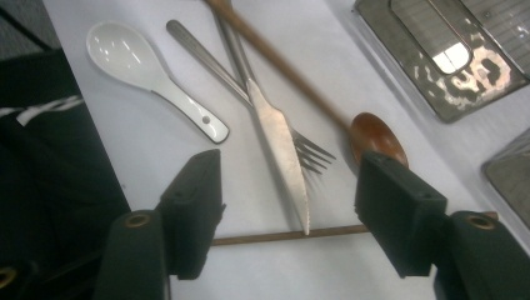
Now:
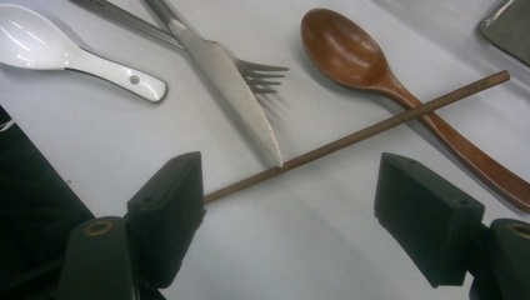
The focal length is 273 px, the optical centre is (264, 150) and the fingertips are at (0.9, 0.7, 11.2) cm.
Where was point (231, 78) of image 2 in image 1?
[286, 146]
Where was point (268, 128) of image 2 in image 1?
[304, 198]
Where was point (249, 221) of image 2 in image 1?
[265, 269]
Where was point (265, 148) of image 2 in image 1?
[297, 213]
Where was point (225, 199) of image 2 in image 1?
[251, 245]
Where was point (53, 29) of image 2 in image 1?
[151, 55]
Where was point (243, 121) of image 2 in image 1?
[285, 186]
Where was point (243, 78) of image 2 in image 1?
[295, 148]
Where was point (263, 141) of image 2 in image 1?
[297, 208]
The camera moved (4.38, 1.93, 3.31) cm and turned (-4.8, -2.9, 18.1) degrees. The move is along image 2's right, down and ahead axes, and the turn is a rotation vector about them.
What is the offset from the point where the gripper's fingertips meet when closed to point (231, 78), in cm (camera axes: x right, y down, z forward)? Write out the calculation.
In image 1: (286, 146)
Lens distortion: small
Without the rotation = (286, 146) rotated by (4.8, 2.9, -18.1) degrees = (294, 114)
Parallax in x = 294 - 231 = 63 px
Pixels from centre = 294 - 264 = 30 px
Depth = (focal length * move right - pixels from centre * move ahead) / parallax = (273 * 4.38 - 30 * 3.31) / 63 = (1195.74 - 99.3) / 63 = 1096.44 / 63 = 17.4 cm
Right of the camera = (x - centre x) * depth / focal length = (231 - 264) * 17.4 / 273 = -2.1 cm
Down from the camera = (y - centre y) * depth / focal length = (78 - 150) * 17.4 / 273 = -4.6 cm
Offset = (right, down, depth) - fingertips = (-2.1, -4.6, 17.4) - (0.9, 0.7, 11.2) = (-3.0, -5.3, 6.2) cm
Between the fingers? no
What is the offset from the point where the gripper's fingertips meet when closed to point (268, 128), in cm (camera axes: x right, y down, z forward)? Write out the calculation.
In image 1: (304, 198)
Lens distortion: small
Without the rotation = (304, 198) rotated by (4.8, 2.9, -18.1) degrees = (327, 159)
Parallax in x = 327 - 268 = 59 px
Pixels from centre = 327 - 264 = 63 px
Depth = (focal length * move right - pixels from centre * move ahead) / parallax = (273 * 4.38 - 63 * 3.31) / 59 = (1195.74 - 208.53) / 59 = 987.21 / 59 = 16.7 cm
Right of the camera = (x - centre x) * depth / focal length = (268 - 264) * 16.7 / 273 = 0.2 cm
Down from the camera = (y - centre y) * depth / focal length = (128 - 150) * 16.7 / 273 = -1.3 cm
Offset = (right, down, depth) - fingertips = (0.2, -1.3, 16.7) - (0.9, 0.7, 11.2) = (-0.7, -2.0, 5.5) cm
Between the fingers? no
